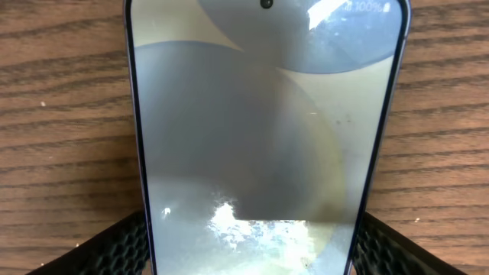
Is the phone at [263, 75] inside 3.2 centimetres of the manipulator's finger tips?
no
